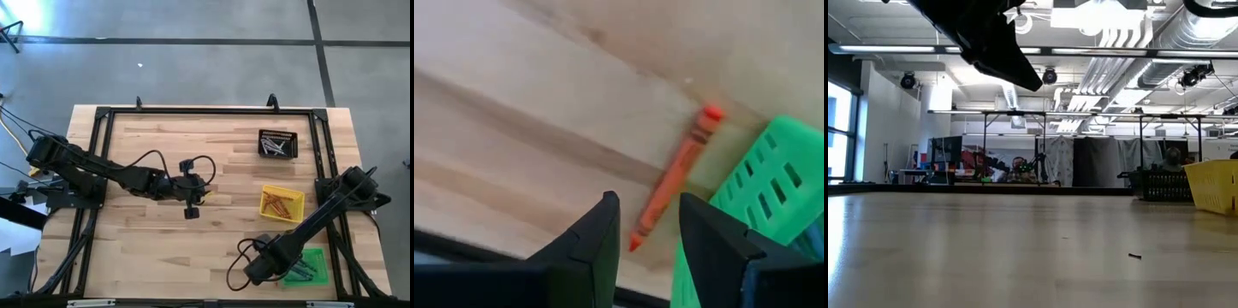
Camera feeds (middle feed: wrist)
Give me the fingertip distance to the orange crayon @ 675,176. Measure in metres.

about 0.028 metres

